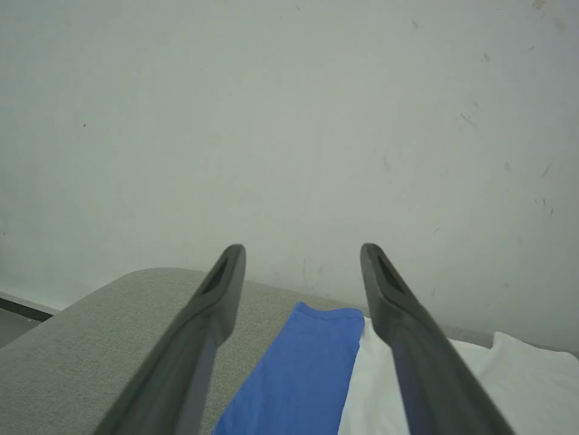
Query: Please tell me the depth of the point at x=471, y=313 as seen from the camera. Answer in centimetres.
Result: 54.9 cm
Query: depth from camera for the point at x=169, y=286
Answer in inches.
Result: 18.8 in
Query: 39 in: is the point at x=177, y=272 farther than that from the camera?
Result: no
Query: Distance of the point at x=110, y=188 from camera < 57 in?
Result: yes
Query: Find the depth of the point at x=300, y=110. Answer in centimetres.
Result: 51.3 cm
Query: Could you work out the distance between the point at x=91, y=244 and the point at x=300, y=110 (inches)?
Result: 22.8 in
